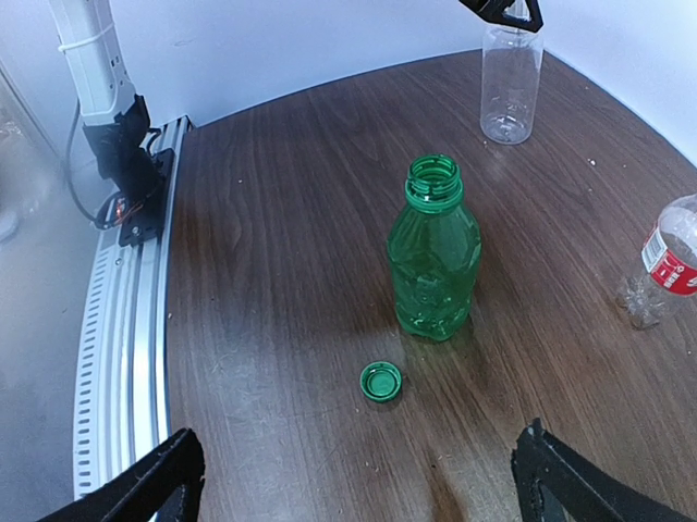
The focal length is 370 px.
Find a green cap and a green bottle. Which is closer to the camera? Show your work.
Green cap: at (381, 377), depth ~ 27.7 cm
Green bottle: at (433, 244), depth ~ 20.2 cm
Depths: 20.2 < 27.7
Closer: green bottle
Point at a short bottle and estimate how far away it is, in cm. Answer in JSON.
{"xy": [659, 283], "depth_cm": 20.8}
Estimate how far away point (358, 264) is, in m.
0.35
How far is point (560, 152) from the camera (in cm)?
39.8
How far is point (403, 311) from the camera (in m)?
0.27
